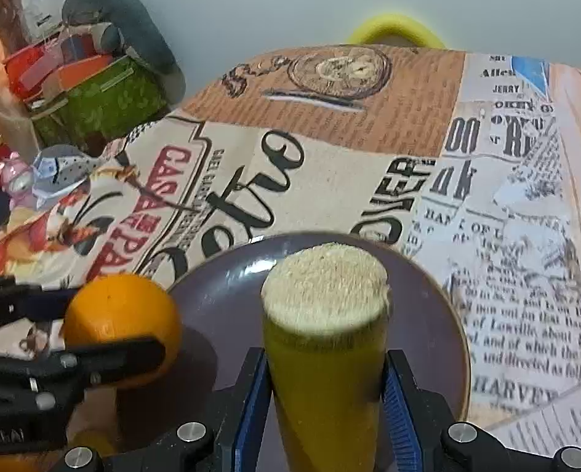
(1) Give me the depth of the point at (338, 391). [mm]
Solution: About 94 millimetres.
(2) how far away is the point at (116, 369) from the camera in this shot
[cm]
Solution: About 13.8 centimetres.
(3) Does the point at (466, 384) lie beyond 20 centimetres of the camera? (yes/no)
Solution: No.
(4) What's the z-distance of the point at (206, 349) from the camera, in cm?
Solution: About 22.2 centimetres.
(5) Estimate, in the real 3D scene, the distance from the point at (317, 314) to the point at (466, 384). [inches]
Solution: About 4.3 inches.
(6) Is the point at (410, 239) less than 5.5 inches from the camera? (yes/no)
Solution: No.
